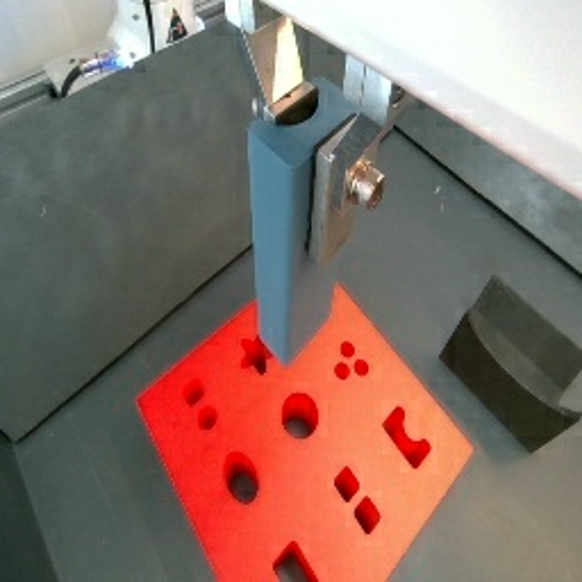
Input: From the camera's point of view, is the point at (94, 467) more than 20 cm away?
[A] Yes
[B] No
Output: [A]
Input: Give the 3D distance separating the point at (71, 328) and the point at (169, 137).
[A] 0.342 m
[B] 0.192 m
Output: [B]
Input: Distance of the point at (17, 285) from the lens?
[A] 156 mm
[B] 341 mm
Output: [B]
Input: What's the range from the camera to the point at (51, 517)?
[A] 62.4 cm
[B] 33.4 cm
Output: [B]
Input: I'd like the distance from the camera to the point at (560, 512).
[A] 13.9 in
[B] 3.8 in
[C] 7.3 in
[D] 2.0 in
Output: [A]
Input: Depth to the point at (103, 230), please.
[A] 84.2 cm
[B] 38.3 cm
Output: [B]
